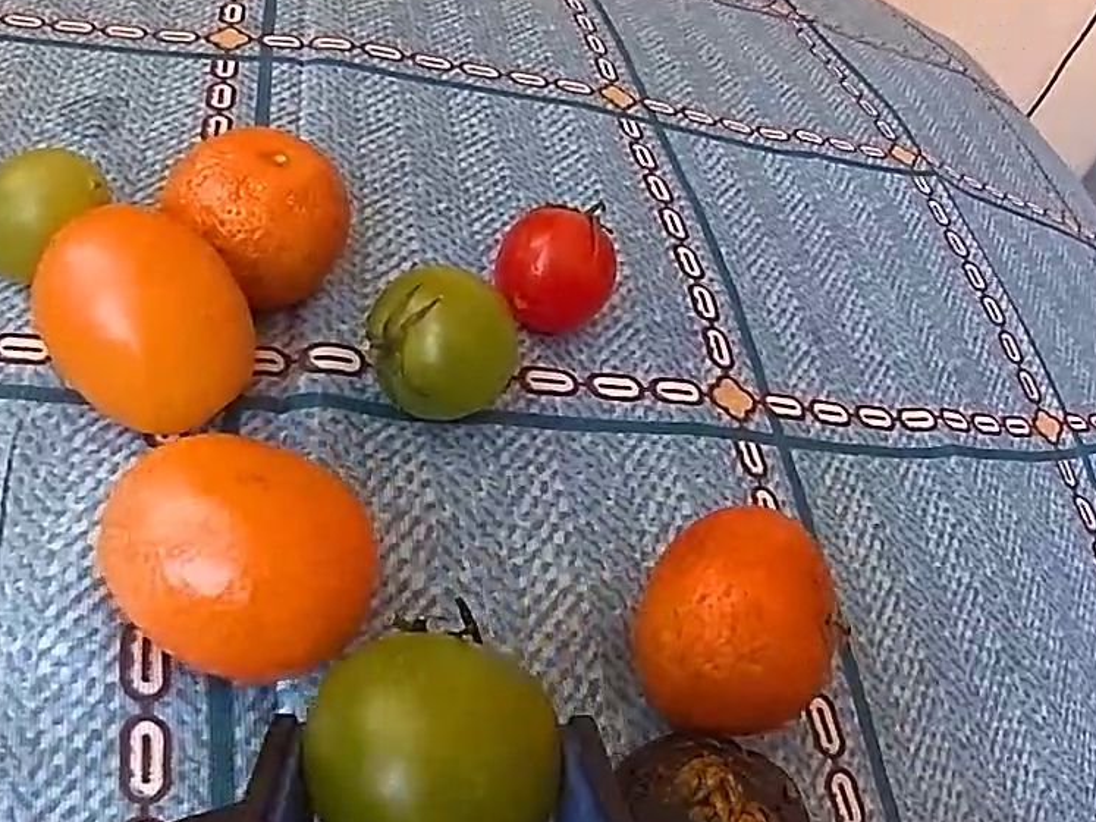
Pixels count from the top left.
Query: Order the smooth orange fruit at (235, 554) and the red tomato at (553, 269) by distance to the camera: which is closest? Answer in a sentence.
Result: Of the red tomato at (553, 269) and the smooth orange fruit at (235, 554), the one nearer the lens is the smooth orange fruit.
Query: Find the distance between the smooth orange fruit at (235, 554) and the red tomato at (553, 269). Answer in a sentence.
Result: The distance from the smooth orange fruit at (235, 554) to the red tomato at (553, 269) is 10.1cm.
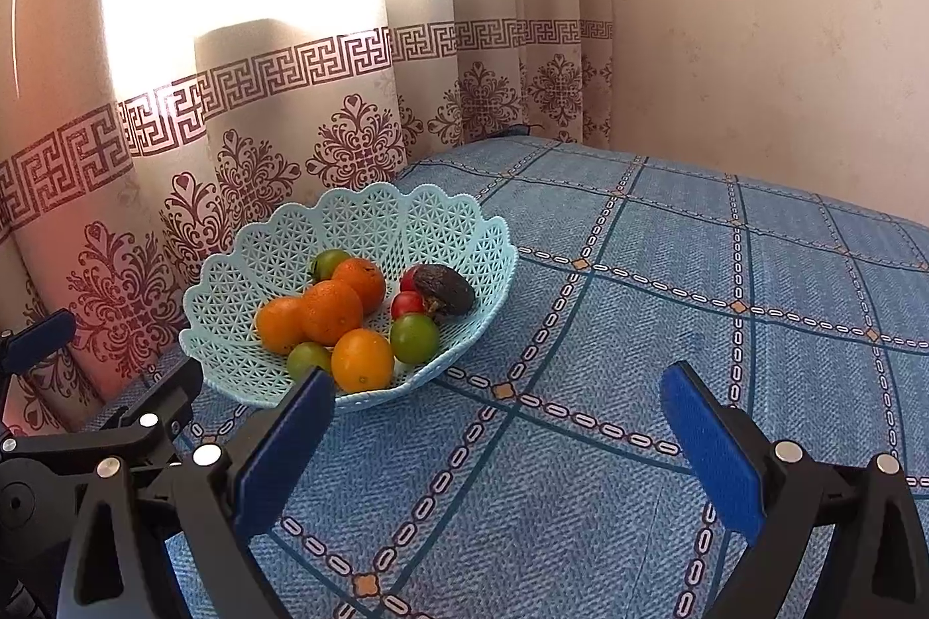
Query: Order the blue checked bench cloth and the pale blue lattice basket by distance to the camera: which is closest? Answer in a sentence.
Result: Of the pale blue lattice basket and the blue checked bench cloth, the one nearer the lens is the blue checked bench cloth.
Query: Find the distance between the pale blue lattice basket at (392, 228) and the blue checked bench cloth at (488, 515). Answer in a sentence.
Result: The distance from the pale blue lattice basket at (392, 228) to the blue checked bench cloth at (488, 515) is 23.1cm.
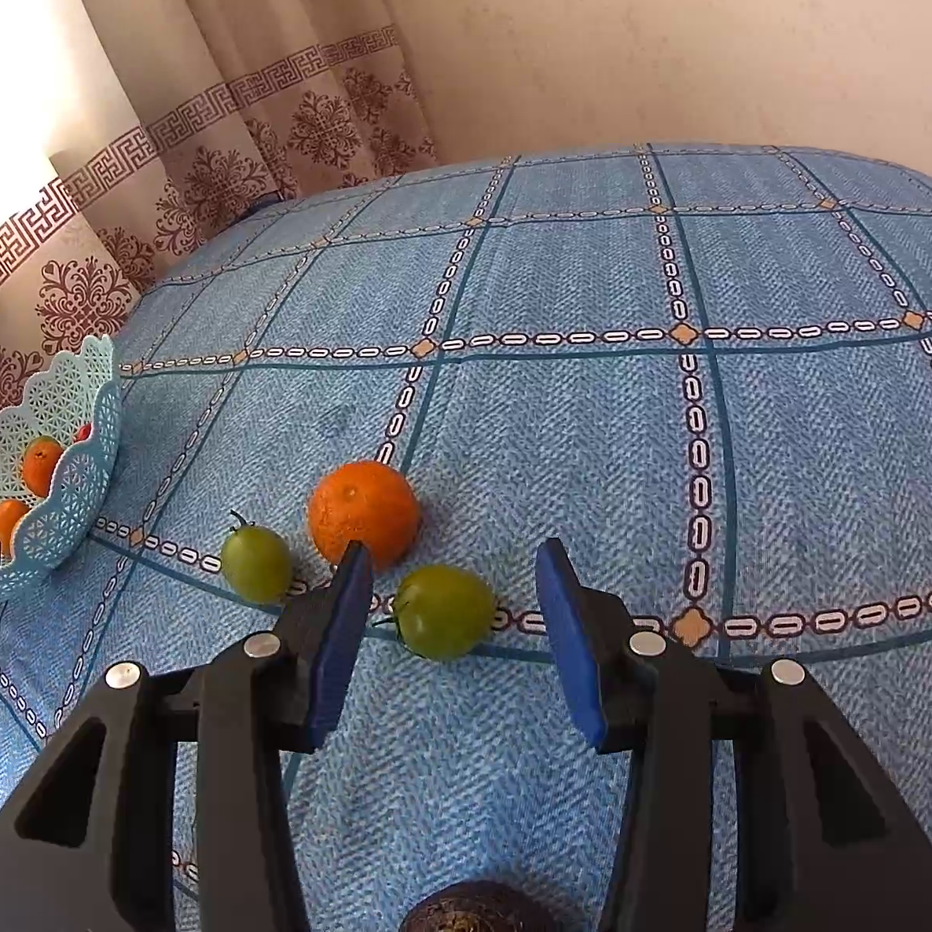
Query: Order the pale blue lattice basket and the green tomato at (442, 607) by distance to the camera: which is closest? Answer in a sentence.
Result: Of the green tomato at (442, 607) and the pale blue lattice basket, the one nearer the lens is the green tomato.
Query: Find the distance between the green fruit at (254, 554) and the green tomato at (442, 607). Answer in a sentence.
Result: The distance from the green fruit at (254, 554) to the green tomato at (442, 607) is 7.6cm.
